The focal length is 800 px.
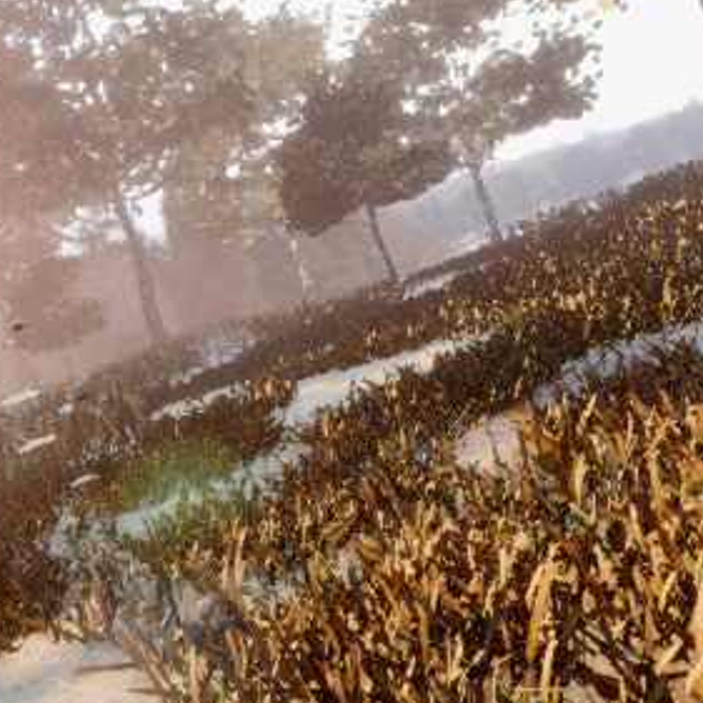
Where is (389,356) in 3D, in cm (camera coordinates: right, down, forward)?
(57, 0, 1437)

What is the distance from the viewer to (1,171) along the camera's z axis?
121ft

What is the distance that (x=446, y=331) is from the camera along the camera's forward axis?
14281mm

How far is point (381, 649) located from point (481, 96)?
46.5 metres

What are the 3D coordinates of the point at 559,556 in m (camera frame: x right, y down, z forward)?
(1.05, 1.04, 4.56)

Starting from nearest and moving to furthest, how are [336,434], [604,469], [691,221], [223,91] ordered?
[604,469] < [336,434] < [691,221] < [223,91]

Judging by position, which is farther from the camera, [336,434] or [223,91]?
[223,91]

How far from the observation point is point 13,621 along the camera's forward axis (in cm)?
614

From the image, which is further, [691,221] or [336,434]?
[691,221]

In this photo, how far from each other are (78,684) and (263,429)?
5.36 m

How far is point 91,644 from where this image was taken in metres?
5.47

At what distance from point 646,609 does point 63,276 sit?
45744 millimetres

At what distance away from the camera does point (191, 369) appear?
95.6 feet

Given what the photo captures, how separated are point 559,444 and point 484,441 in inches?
62.1

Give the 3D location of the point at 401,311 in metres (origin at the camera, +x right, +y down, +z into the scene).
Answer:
(1.11, -1.10, 20.18)

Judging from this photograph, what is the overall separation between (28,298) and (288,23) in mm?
25557

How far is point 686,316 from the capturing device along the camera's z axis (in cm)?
930

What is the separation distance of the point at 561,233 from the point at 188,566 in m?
22.5

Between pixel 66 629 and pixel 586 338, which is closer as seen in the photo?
pixel 66 629

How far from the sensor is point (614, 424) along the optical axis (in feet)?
20.1

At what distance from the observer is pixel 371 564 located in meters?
5.05

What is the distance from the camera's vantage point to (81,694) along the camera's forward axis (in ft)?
16.0

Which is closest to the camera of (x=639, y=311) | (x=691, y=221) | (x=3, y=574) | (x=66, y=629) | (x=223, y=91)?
(x=66, y=629)
